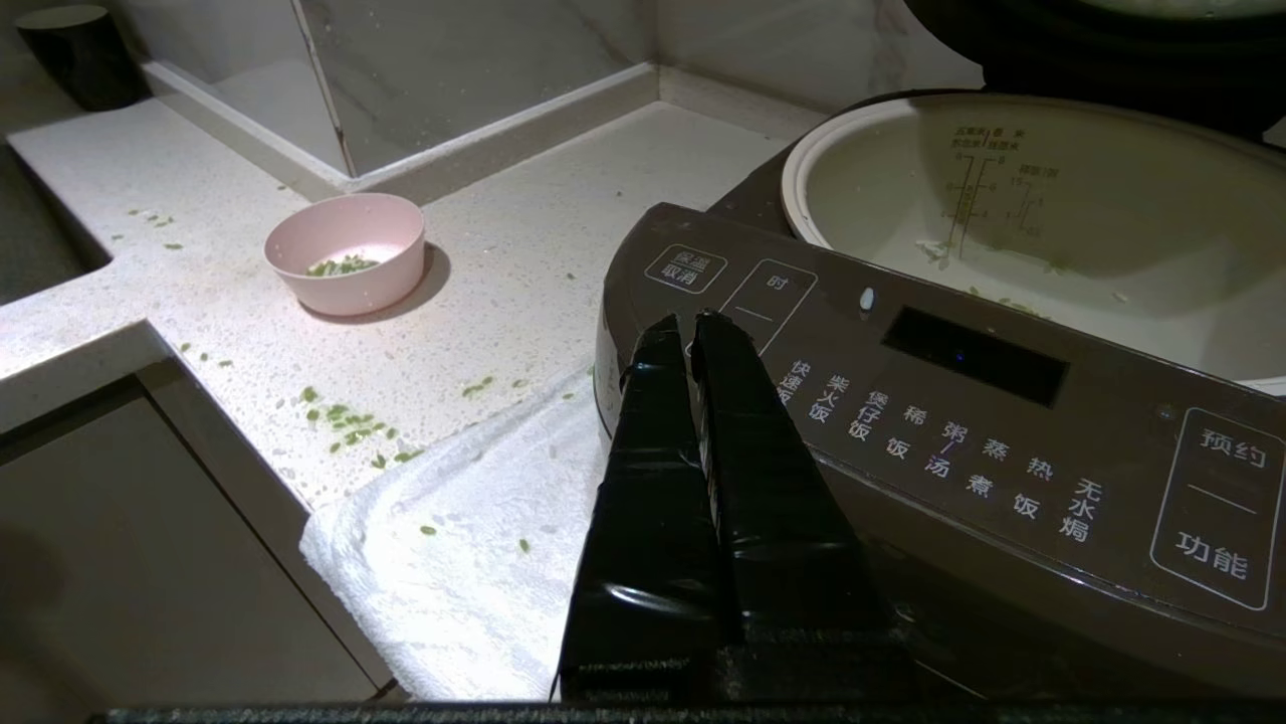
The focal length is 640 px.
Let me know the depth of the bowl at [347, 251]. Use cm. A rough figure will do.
55
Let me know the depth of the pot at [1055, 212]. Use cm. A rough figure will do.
38
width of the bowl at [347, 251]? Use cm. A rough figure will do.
12
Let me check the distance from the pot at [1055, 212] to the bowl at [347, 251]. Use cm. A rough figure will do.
53
